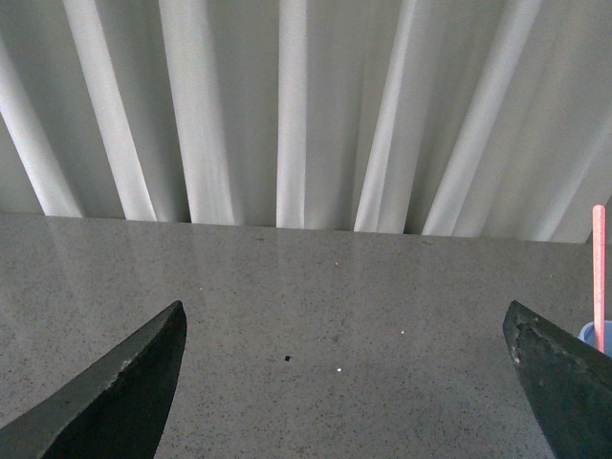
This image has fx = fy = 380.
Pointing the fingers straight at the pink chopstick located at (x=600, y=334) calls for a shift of 23.2 cm to the right and 15.5 cm down.
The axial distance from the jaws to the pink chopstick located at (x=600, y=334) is 14.9 cm.
